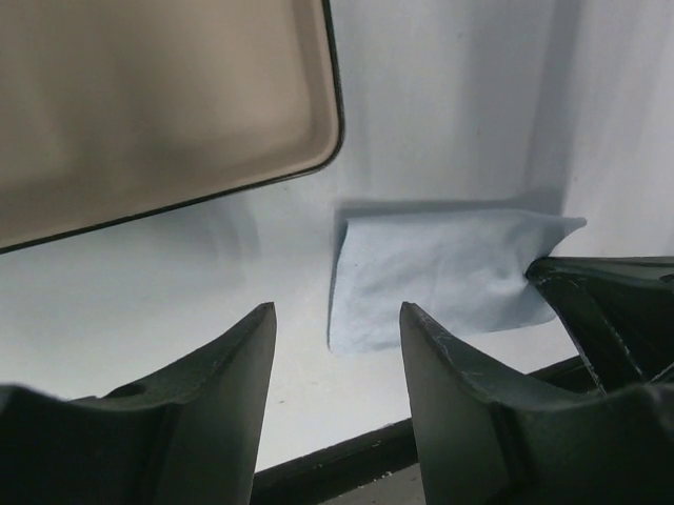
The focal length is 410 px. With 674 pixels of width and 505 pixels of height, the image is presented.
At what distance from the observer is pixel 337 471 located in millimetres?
239

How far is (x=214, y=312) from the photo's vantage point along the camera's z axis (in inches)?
6.45

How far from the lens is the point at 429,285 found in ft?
0.673

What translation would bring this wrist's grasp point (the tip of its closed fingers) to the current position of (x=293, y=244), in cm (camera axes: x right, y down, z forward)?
(-1.7, -2.2, 1.6)

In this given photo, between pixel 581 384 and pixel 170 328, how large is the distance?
303 mm

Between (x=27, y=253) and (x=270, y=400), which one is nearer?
(x=27, y=253)

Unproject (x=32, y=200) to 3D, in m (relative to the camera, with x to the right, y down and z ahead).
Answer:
(-0.093, -0.017, 0.122)

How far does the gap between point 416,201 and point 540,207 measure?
0.079 m

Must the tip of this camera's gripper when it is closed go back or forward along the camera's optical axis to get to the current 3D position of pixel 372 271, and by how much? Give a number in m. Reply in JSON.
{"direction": "forward", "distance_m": 0.038}

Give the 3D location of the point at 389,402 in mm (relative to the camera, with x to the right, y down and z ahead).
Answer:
(27, 82, 230)

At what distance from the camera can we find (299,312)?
0.593 ft

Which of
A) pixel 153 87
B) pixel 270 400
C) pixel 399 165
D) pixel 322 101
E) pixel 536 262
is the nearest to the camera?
pixel 153 87

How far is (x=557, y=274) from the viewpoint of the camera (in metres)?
0.208

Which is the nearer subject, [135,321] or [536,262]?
[135,321]

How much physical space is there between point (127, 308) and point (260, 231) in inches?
2.19

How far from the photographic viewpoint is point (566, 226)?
22.5cm

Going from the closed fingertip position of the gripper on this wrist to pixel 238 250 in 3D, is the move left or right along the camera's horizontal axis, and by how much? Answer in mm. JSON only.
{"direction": "left", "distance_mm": 37}

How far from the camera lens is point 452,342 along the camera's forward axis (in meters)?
0.105

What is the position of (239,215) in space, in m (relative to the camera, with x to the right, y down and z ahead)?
(-0.037, -0.015, 0.152)

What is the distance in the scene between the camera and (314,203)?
0.532 feet

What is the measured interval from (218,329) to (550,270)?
166mm

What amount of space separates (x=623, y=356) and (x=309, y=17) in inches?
7.42

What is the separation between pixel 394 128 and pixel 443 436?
0.116 meters

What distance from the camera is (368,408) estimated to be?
0.738 feet

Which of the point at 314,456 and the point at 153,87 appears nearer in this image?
the point at 153,87

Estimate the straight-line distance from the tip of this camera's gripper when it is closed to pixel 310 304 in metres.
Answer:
0.034

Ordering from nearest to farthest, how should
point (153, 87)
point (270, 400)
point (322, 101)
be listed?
point (153, 87)
point (322, 101)
point (270, 400)
